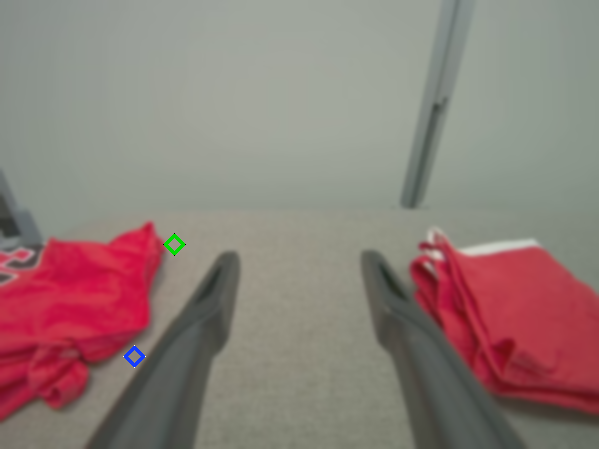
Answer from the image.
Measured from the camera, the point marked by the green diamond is 0.383m away.
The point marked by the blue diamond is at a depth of 0.235m.
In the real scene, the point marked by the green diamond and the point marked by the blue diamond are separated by 0.170m, point to point.
